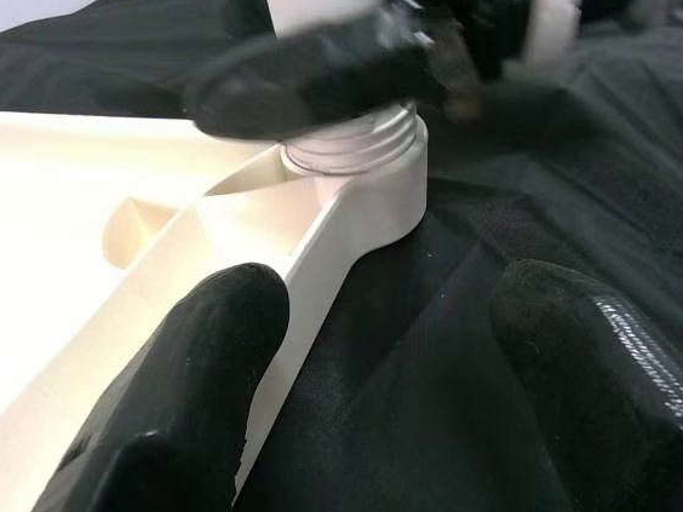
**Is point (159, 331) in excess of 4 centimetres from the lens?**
yes

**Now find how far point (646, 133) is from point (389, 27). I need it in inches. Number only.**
5.9

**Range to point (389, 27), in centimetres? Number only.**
12.4

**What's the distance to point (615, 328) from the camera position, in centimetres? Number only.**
6.6

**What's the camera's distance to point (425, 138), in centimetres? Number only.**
18.1

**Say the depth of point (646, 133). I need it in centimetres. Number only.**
21.3

